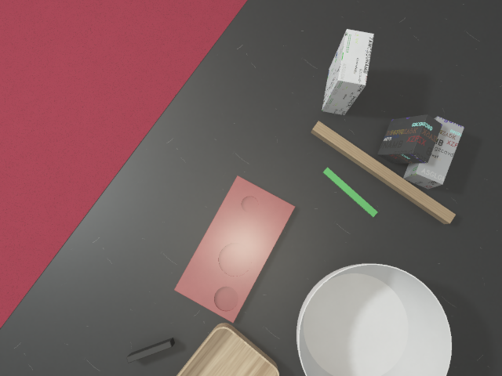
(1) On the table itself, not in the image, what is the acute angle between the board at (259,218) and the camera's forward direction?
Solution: 29 degrees
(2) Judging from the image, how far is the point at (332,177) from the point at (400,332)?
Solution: 26.7 cm
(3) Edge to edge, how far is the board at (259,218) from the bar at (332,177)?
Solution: 7.4 cm
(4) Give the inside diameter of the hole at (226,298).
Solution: 3.8 cm
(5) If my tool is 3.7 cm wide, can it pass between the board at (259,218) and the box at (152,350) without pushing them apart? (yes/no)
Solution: yes
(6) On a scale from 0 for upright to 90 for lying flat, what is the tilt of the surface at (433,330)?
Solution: 8 degrees
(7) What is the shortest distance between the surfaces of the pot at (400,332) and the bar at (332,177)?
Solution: 8.8 cm
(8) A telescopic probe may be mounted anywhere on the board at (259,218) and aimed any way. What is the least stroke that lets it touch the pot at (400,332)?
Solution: 8.2 cm
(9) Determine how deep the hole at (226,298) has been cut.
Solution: 0.5 cm
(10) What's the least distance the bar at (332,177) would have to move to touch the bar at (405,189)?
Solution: 3.4 cm
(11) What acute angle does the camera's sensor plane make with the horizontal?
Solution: 7 degrees
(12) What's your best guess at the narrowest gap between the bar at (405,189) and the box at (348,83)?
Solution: 2.4 cm
